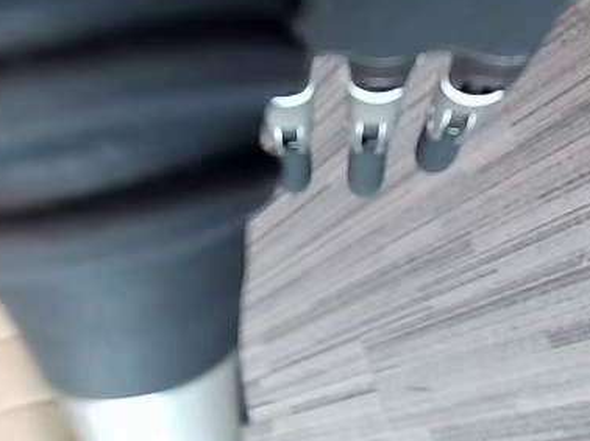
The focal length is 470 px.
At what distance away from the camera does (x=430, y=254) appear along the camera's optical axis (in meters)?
0.728

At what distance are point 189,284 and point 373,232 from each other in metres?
0.698

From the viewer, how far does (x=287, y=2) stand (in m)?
0.084

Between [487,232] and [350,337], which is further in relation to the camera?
[350,337]

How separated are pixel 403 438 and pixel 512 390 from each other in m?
0.201

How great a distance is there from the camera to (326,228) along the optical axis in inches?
34.77

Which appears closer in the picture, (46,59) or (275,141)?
(46,59)

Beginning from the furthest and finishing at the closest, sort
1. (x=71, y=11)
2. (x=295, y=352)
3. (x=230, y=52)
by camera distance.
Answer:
(x=295, y=352), (x=71, y=11), (x=230, y=52)

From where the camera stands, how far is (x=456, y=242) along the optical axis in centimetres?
70.0

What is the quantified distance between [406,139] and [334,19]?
72.1 cm

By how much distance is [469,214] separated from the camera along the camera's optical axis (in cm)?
69.0

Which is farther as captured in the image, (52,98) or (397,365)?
(397,365)

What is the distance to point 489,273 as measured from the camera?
26.06 inches

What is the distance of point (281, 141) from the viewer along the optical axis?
152 millimetres

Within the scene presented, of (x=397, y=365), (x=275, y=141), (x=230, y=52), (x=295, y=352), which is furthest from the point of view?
(x=295, y=352)

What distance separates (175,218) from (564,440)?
2.194 ft

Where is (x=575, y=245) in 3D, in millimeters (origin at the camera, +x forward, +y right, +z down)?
(591, 348, 32)

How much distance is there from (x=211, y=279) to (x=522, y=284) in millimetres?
610

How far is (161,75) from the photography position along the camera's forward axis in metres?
0.108

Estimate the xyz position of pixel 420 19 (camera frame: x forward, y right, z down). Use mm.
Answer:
(85, 21, -33)

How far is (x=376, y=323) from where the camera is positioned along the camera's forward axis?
784 millimetres

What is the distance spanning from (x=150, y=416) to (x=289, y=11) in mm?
161

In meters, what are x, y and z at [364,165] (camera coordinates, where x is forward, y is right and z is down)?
(0.212, 0.030, -0.023)
